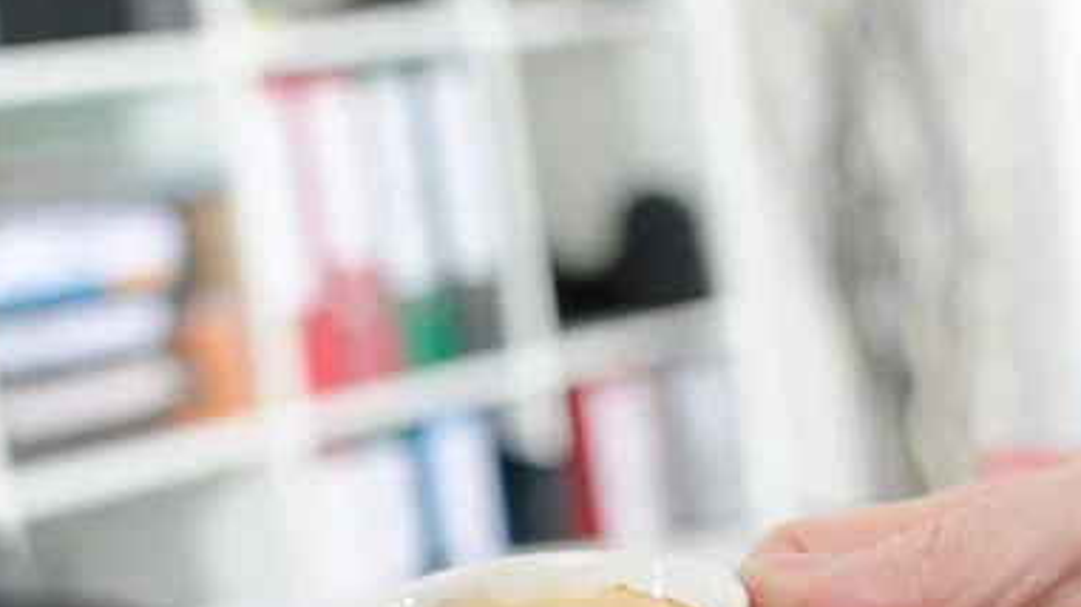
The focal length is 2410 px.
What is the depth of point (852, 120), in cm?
254.0
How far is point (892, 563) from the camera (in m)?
1.247
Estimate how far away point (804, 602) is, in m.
1.244
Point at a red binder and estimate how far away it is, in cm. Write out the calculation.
Location: (313, 222)
Edge pixels: (290, 80), (330, 387)
Size in the image = √((330 − 290)² + (387 − 80)²) = 310 px
Actual size ≈ 31.3 cm
Depth = focal length × actual size ÷ size in the image = 2410 × 31.3 ÷ 310 = 243.3 cm
